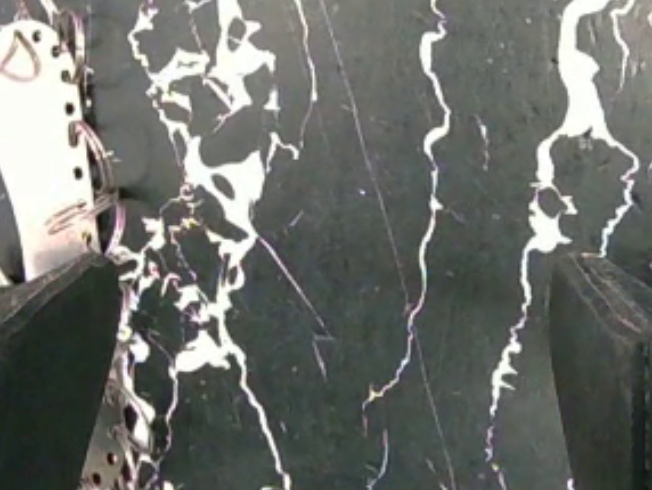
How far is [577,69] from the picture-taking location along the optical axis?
0.203m

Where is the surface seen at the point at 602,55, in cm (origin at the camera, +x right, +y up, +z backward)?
(6.4, 4.3, -20.0)

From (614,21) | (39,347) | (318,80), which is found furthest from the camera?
(318,80)

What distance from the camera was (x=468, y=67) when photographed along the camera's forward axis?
0.216 m

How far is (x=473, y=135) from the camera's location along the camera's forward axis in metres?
0.218

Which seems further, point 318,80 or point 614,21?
point 318,80

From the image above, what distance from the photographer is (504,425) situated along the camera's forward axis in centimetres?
22.3

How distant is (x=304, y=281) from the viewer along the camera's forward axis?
0.246 metres

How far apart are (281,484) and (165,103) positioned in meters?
0.113

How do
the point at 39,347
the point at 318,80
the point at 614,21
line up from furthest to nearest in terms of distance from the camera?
the point at 318,80 → the point at 614,21 → the point at 39,347

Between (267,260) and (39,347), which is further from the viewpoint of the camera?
(267,260)

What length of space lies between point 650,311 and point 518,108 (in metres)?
0.109

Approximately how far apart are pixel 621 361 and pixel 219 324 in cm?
16.8

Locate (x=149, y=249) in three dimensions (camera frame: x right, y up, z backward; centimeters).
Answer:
(-5.2, -0.1, -27.2)

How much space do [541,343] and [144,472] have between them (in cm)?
13.4

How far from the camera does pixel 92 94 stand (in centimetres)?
27.6

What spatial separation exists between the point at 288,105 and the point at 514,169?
0.065 meters

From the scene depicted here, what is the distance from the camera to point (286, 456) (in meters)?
0.256

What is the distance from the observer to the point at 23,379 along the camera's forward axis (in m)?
0.110

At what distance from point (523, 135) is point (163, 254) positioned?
11.5 centimetres

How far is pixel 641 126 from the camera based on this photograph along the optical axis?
0.198 meters

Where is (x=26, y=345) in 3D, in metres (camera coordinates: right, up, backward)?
(-0.036, -0.012, -0.110)

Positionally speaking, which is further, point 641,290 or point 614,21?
point 614,21
